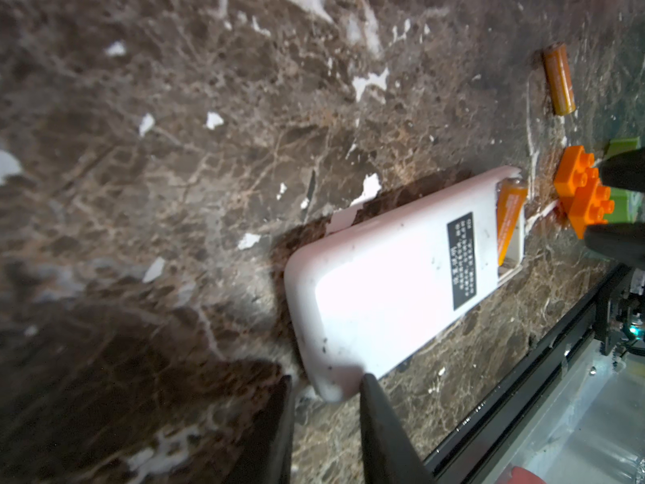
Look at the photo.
further back: the point at (x=72, y=224) or the point at (x=363, y=44): The point at (x=363, y=44).
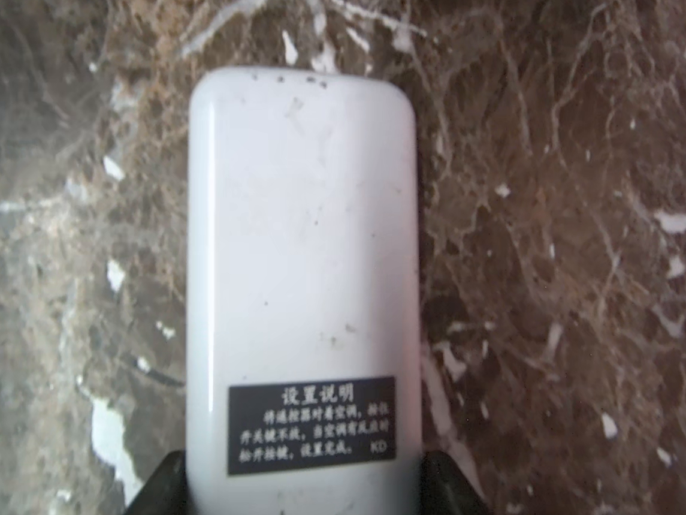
further back: the point at (x=147, y=315) or the point at (x=456, y=119): The point at (x=456, y=119).
